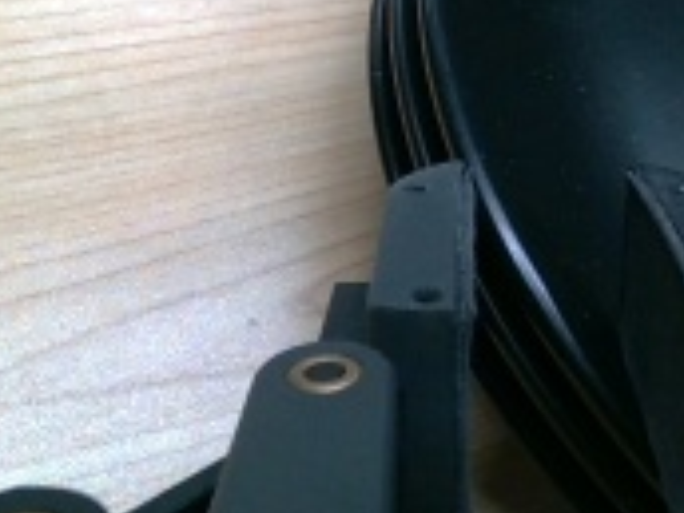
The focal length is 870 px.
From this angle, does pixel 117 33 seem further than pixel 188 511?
Yes

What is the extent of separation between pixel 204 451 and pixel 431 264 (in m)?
0.07

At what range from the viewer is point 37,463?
0.13m

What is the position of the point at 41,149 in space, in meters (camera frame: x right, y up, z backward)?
(-0.049, 0.018, -0.152)

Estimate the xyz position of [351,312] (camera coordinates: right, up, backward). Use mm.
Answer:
(1, -5, -86)

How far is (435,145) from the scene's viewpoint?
0.10 m

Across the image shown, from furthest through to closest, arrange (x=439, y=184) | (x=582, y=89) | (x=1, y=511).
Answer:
(x=582, y=89) → (x=439, y=184) → (x=1, y=511)

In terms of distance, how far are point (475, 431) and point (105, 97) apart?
86 mm

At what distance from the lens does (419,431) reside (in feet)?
0.25

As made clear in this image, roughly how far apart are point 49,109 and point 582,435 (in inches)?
4.28

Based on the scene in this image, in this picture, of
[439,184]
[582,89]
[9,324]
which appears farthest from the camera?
[582,89]

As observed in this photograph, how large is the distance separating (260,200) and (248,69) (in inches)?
1.15

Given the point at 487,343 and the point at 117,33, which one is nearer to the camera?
the point at 487,343

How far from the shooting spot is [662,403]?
0.08 meters

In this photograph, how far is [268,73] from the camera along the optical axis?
169 millimetres

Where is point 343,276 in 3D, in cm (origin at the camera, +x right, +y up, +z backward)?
(0.1, -0.3, -15.2)

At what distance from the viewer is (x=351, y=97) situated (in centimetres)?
17.0

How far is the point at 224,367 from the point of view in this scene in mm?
140

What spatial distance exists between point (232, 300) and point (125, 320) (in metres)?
0.02

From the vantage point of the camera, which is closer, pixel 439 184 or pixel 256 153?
pixel 439 184

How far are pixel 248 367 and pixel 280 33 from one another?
7.0cm

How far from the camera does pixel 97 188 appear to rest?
15.0cm

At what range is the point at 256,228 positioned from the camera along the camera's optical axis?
152 mm
